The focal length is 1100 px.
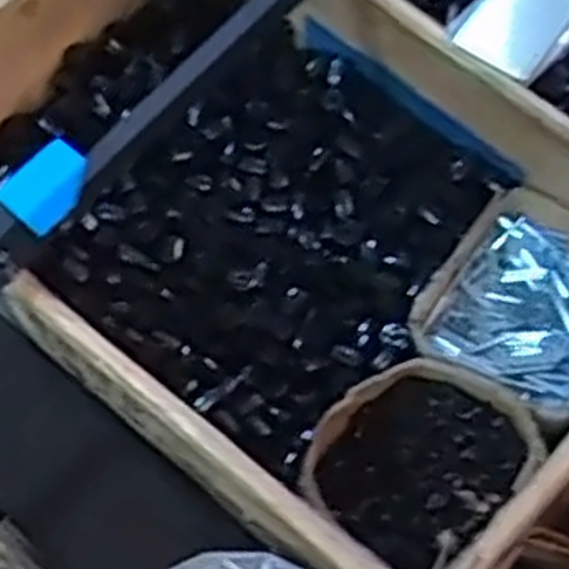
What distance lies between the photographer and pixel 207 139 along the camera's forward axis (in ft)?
3.005

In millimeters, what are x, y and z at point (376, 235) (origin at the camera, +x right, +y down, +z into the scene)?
(74, -39, 890)

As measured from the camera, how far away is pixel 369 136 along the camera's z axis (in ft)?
2.943

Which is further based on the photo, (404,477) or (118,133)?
(118,133)

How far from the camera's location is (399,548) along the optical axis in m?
0.776

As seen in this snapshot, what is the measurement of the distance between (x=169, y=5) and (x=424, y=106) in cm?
24.4

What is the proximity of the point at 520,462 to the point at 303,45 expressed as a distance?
1.334 ft

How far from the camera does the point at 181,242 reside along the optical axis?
0.880 m

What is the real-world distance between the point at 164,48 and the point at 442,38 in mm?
262

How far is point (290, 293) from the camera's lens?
86.4 centimetres

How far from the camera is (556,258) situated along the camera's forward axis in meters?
0.872

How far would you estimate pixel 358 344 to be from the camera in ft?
2.718

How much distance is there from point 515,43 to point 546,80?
8.8 cm

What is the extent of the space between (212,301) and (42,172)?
22.0 cm

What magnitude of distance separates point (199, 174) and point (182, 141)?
0.030m

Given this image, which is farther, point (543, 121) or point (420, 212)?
point (420, 212)

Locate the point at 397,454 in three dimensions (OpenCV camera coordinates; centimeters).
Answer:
(8.4, 12.6, 81.1)

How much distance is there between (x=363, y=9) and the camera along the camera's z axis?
853 mm

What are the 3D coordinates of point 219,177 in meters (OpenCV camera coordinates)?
(-0.054, -0.087, 0.912)

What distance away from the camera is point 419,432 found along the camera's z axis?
31.95 inches
